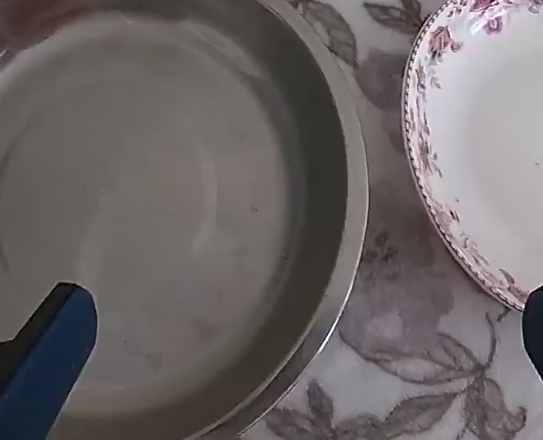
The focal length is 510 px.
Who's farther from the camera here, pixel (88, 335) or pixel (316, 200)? Pixel (316, 200).
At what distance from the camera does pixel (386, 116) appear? Around 8.8 inches.
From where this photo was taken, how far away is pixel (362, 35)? Around 9.2 inches.
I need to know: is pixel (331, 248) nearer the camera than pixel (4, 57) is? Yes.
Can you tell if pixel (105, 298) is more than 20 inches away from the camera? No.
